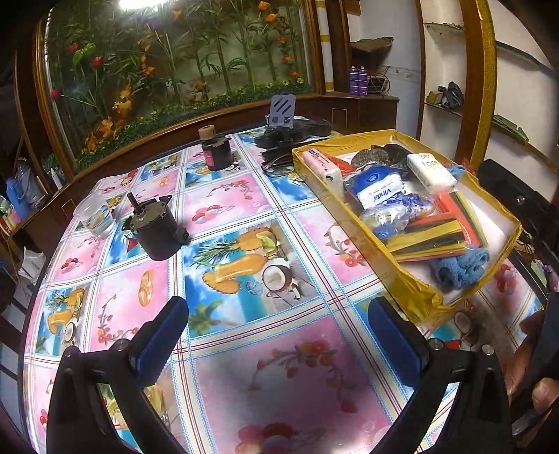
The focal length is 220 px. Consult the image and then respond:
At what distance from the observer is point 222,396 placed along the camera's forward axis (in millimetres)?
131

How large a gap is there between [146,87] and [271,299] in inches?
54.80

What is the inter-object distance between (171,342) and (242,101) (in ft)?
4.583

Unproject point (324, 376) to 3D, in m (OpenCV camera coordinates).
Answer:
(0.036, 0.110, 0.138)

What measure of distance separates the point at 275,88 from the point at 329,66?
20.06 inches

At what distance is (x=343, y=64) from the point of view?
1.130 meters

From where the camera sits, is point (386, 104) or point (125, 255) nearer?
point (125, 255)

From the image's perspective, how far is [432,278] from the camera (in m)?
0.178

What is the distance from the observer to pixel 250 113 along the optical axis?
116.4 centimetres

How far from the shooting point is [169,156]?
1.847 ft

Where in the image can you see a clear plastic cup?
(94, 217)

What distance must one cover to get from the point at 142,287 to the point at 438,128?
1.580m

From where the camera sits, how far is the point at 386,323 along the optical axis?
83 mm

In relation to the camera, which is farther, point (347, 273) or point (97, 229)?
point (97, 229)

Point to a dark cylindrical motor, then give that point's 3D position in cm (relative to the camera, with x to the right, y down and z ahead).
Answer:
[157,231], at (-14.2, -0.4, 22.5)

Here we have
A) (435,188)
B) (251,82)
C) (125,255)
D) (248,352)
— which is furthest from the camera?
(251,82)

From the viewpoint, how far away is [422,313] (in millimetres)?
140

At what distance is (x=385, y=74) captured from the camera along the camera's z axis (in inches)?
46.56

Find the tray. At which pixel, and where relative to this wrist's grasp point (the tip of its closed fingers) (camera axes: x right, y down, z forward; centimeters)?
(412, 290), offset (10.8, 1.0, 1.3)

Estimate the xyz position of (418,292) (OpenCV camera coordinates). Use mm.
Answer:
(110, 45, 138)
